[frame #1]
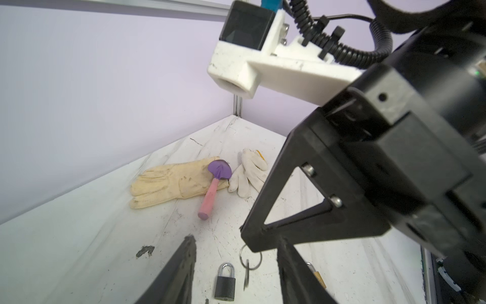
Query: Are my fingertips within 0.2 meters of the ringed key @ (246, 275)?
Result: No
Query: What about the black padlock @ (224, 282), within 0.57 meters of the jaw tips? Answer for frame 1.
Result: Yes
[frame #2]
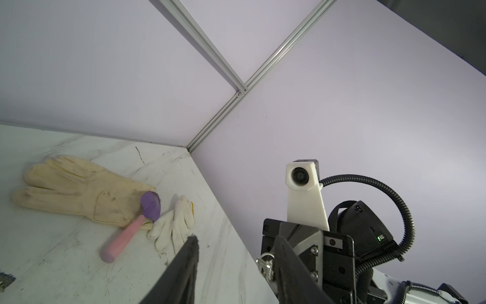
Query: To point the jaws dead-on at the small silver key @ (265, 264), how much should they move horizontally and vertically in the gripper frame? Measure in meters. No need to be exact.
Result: right by 0.02, down by 0.05
